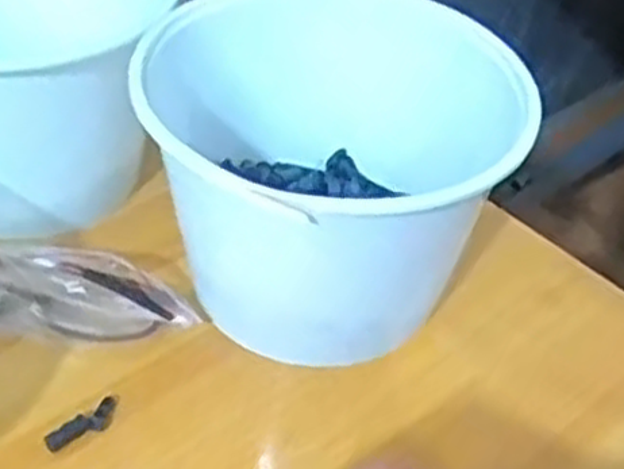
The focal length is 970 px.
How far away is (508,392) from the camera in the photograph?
436mm

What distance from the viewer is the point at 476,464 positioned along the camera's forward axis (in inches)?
15.98

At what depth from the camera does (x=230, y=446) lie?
394 millimetres

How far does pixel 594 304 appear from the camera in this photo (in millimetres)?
481

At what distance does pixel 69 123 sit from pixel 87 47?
0.076m

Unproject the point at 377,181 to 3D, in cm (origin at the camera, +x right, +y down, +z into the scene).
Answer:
(3.4, -2.7, 50.2)

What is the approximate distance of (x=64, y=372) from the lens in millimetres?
411

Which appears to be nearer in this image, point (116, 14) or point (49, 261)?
point (49, 261)

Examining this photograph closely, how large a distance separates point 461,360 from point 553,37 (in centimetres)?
91.5

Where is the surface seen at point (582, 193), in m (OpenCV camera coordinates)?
(0.340, -0.051, 1.214)

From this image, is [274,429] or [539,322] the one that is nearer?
[274,429]

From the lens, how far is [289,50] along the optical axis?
0.473 metres

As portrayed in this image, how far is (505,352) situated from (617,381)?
54 millimetres

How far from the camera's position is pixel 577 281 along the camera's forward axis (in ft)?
1.611

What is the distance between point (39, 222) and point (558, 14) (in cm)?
90.7

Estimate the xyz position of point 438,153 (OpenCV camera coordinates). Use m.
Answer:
(0.063, -0.040, 0.483)

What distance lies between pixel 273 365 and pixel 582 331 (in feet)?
0.509

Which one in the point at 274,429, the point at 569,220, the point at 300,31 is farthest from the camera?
the point at 569,220

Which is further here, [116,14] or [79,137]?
[116,14]

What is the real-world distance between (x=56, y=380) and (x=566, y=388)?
22.9cm

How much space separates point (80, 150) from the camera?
0.436m

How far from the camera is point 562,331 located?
1.539ft

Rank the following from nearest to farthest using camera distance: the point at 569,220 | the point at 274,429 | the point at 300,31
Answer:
the point at 274,429, the point at 300,31, the point at 569,220
